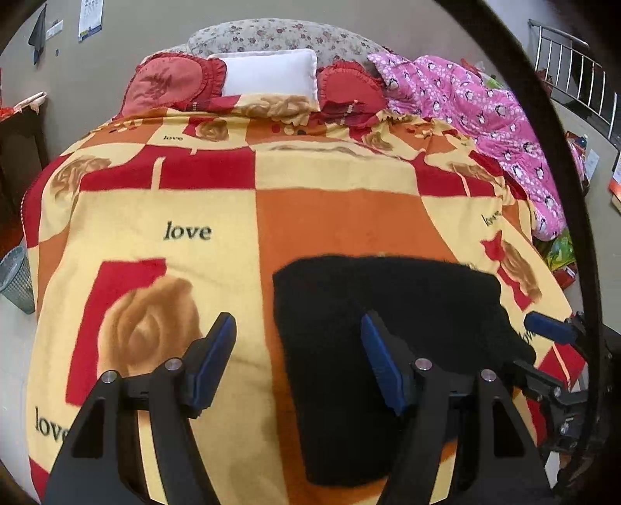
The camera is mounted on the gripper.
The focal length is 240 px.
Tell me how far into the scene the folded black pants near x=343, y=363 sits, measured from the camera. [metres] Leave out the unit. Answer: 0.119
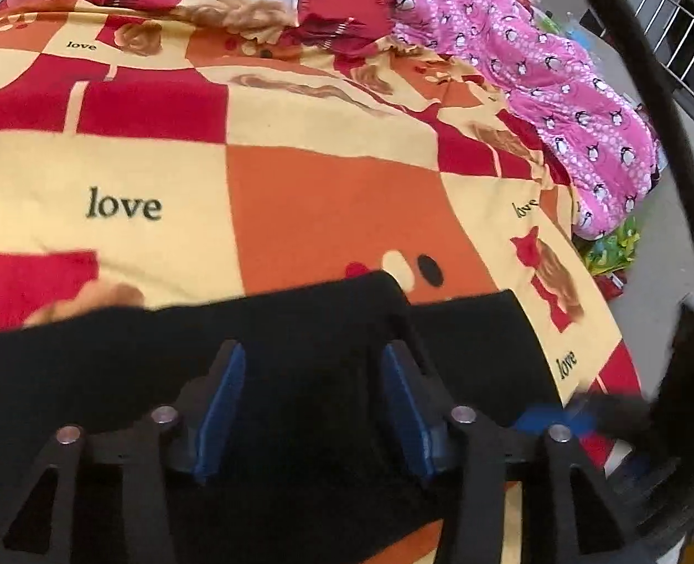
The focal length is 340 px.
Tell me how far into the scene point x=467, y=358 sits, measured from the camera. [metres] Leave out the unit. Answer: 0.205
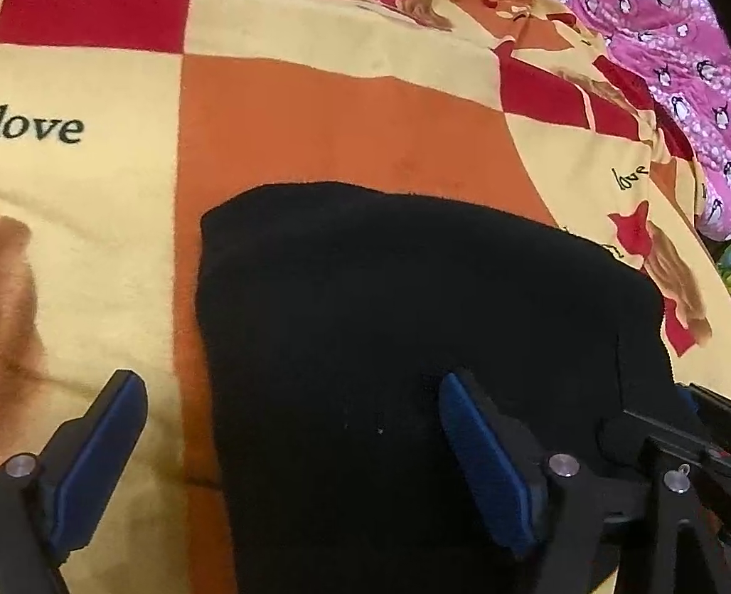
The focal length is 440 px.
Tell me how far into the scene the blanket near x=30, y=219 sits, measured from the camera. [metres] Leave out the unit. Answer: 0.142
